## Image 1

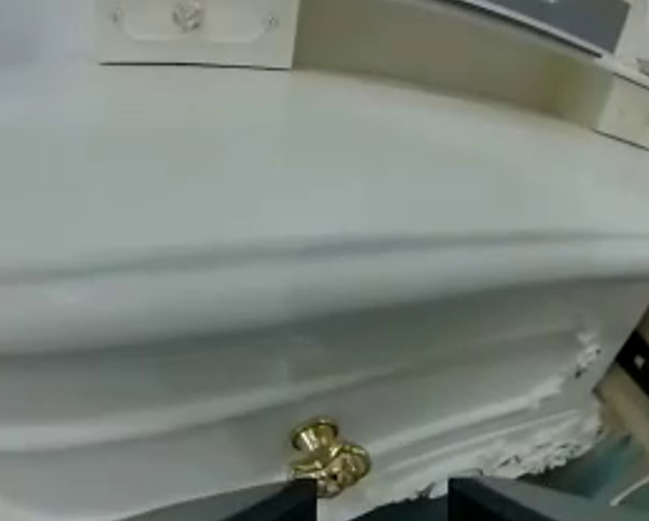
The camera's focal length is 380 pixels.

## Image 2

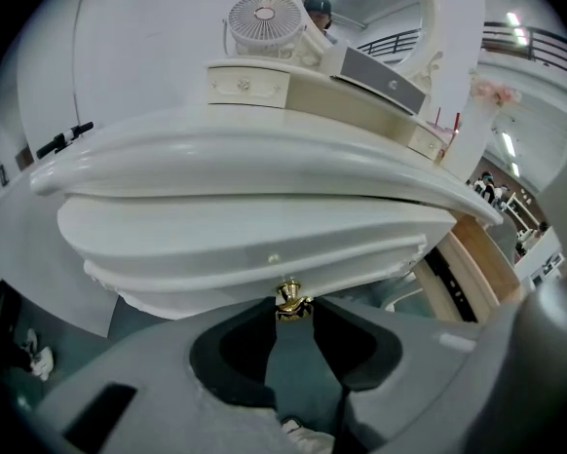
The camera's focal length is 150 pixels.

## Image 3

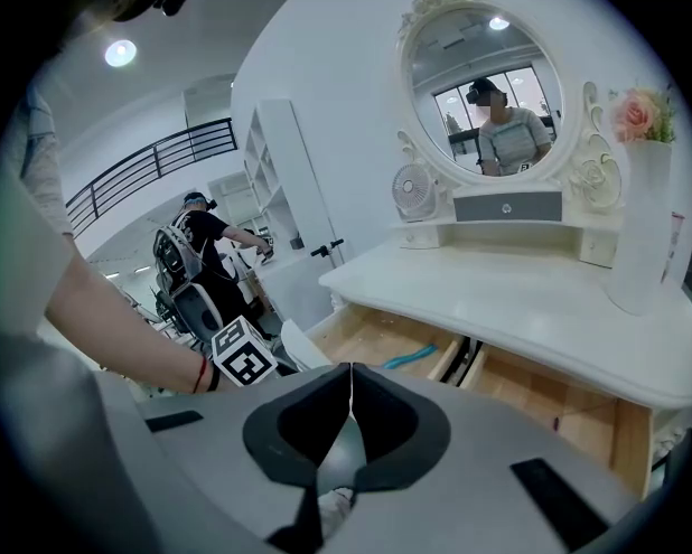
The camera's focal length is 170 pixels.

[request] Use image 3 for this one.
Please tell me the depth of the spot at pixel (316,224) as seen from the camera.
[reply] Estimated at 115.6 cm.
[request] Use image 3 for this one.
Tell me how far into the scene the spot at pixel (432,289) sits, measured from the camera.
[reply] Close to 32.2 cm.
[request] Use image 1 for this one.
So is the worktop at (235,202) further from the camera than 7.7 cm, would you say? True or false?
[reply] True.
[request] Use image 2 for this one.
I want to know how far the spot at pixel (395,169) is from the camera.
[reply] Maybe 8.8 cm.
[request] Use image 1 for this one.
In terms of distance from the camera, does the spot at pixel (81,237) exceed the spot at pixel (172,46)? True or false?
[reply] False.
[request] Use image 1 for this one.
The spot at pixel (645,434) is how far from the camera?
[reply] Depth: 18.0 cm.
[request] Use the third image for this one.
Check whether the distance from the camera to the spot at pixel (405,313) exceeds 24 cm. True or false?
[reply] True.
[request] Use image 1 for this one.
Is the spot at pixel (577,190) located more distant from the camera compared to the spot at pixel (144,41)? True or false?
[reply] False.
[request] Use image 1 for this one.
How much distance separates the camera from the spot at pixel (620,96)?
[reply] Its depth is about 38.2 cm.
